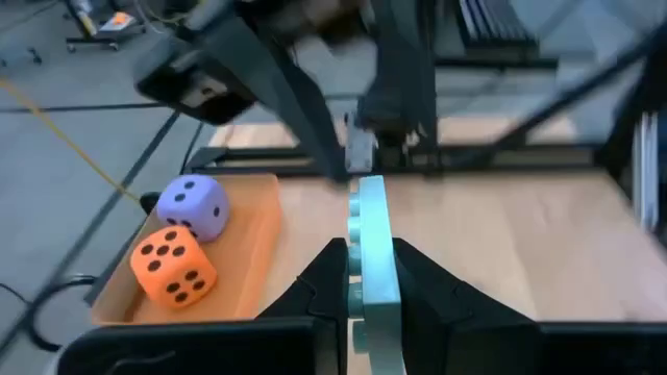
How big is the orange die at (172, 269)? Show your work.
Real size ≈ 10.7 cm
Edges: (150, 235), (194, 301)
Size in the image = √((194 − 150)² + (301 − 235)²) = 79 px
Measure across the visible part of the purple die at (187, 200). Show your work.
Real size ≈ 10.1 cm
Edges: (165, 190), (226, 219)
Size in the image = √((226 − 165)² + (219 − 190)²) = 68 px
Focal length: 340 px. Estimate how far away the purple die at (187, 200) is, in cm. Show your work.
Depth = focal length × real size ÷ size in the image = 340 × 10.1 ÷ 68 = 50.5 cm
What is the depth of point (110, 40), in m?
3.761
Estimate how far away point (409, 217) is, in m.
0.539
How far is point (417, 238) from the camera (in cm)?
50.9
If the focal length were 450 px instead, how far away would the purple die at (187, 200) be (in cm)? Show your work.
Depth = focal length × real size ÷ size in the image = 450 × 10.1 ÷ 68 = 66.8 cm
